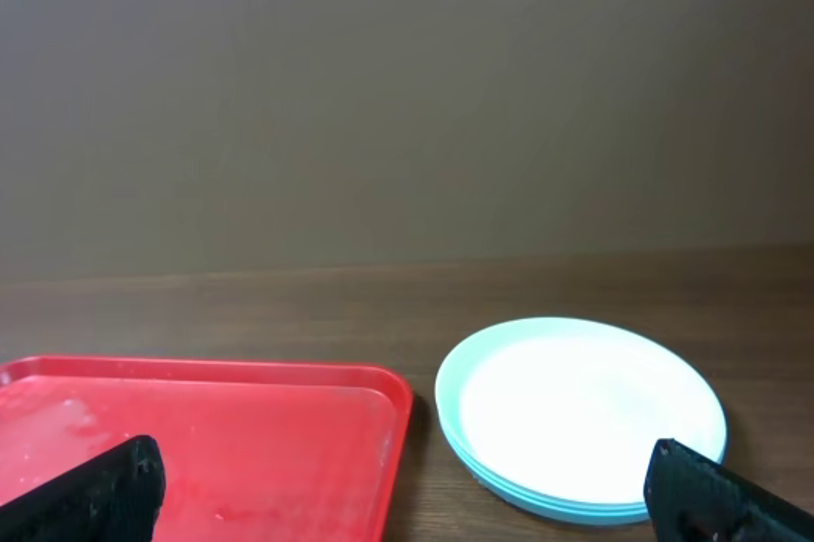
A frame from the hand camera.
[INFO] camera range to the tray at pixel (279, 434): 371 millimetres.
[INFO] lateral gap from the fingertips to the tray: 94 millimetres left.
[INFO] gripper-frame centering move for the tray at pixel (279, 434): 94 millimetres left, 189 millimetres down.
